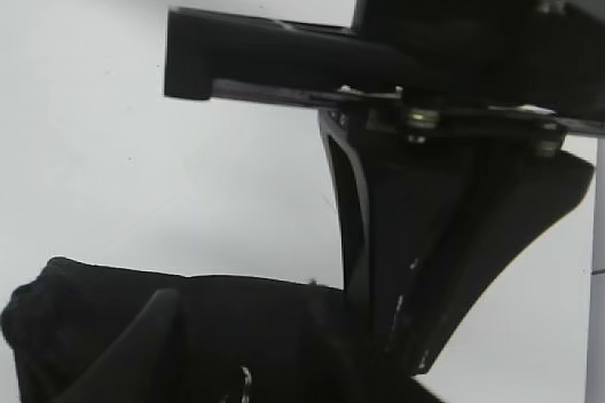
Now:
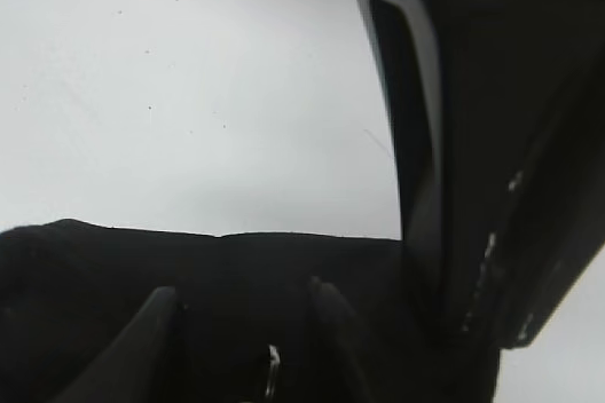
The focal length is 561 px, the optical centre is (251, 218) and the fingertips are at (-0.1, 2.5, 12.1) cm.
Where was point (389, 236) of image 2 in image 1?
[333, 286]
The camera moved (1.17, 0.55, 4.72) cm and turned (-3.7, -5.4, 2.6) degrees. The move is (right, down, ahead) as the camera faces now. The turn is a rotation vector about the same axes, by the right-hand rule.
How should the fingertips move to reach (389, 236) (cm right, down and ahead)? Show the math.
Same point in image 1: (333, 286)
Lens distortion: small
With the camera's turn undone = (333, 286) rotated by (3.7, 5.4, -2.6) degrees = (390, 245)
Shift in y = 245 - 236 = 9 px, too small to triangulate
Depth ≈ 35.2 cm
Right of the camera = (x - centre x) * depth / focal length = (389 - 251) * 35.2 / 561 = 8.7 cm
Down from the camera = (y - centre y) * depth / focal length = (236 - 218) * 35.2 / 561 = 1.1 cm
Offset = (right, down, depth) - fingertips = (8.7, 1.1, 35.2) - (-0.1, 2.5, 12.1) = (8.8, -1.4, 23.1) cm
Would the fingertips close on that exact spot? no
